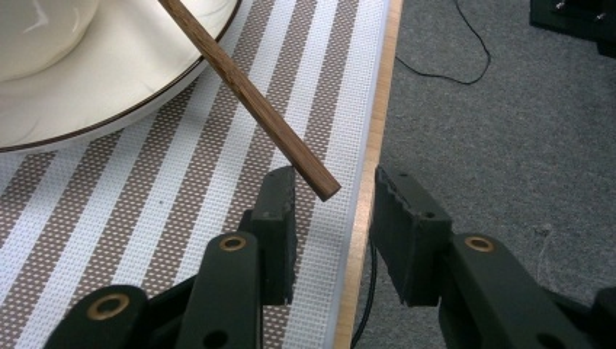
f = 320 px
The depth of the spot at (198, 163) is 0.137 m.
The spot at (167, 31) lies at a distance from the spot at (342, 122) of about 0.094 m.
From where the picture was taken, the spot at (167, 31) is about 0.150 m away.
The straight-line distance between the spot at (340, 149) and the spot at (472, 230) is 0.785 m.
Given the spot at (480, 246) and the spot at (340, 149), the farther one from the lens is the spot at (340, 149).
